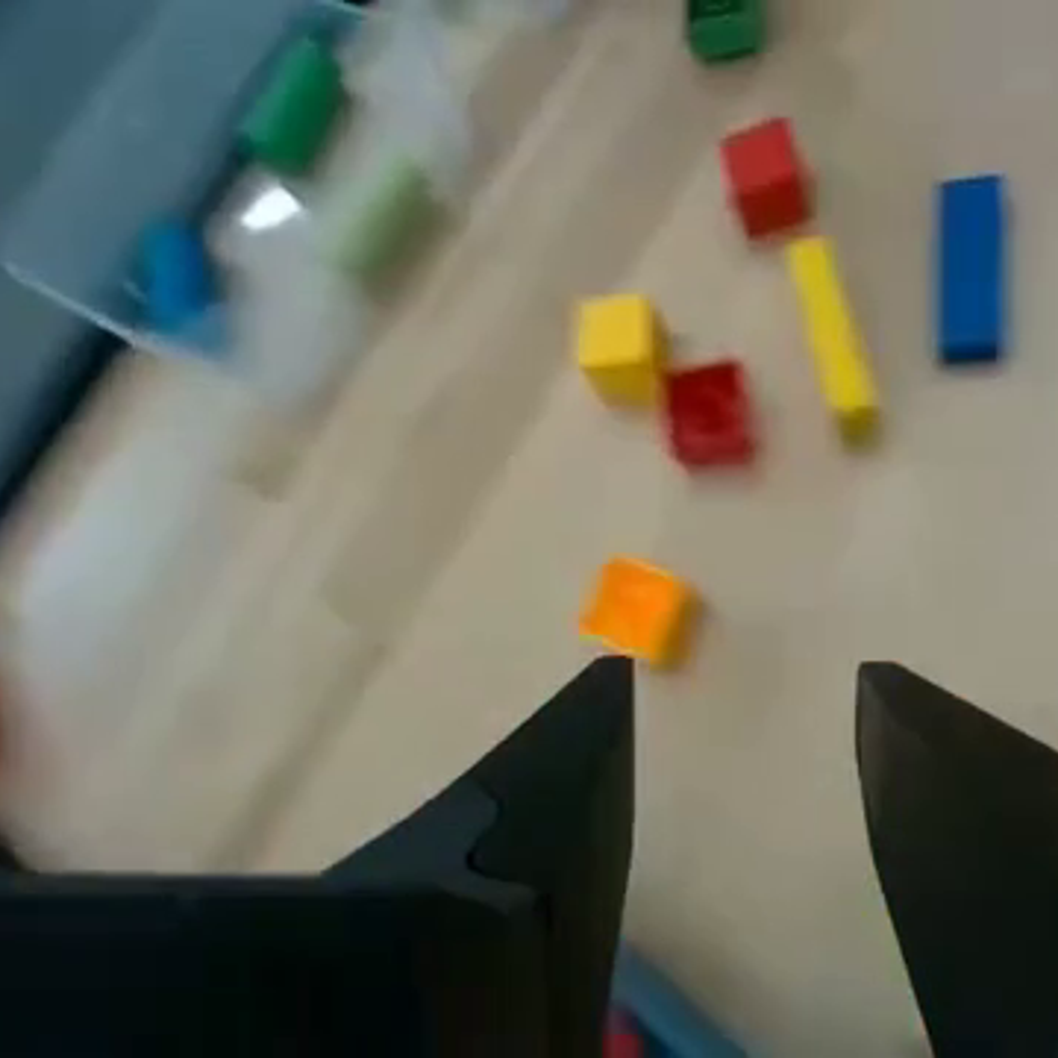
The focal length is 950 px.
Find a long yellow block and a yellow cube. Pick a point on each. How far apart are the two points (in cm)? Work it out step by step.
Long yellow block: at (833, 327), depth: about 34.7 cm
Yellow cube: at (615, 327), depth: about 36.9 cm
Difference across the image: about 8.0 cm
Depth difference = 36.9 - 34.7 = 2.2 cm
Total distance = sqrt(difference across the image^2 + depth difference^2) = sqrt(8.0^2 + 2.2^2) = 8.3 cm
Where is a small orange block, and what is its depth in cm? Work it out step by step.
Pixel: (636, 615)
Edge pixels: (593, 590), (682, 629)
Size in pixels = sqrt((682 - 593)^2 + (629 - 590)^2) = 97 px
Physical size: about 3.5 cm
Depth = focal length * physical size / size in pixels = 950 * 3.5 / 97 = 34.3 cm
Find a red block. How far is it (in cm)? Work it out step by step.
Pixel: (765, 174)
Edge pixels: (750, 130), (782, 227)
Size in pixels = sqrt((782 - 750)^2 + (227 - 130)^2) = 102 px
Physical size: about 4.0 cm
Depth = focal length * physical size / size in pixels = 950 * 4.0 / 102 = 37.3 cm
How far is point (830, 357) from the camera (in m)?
0.344
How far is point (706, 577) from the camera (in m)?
0.359
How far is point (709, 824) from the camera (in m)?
0.331
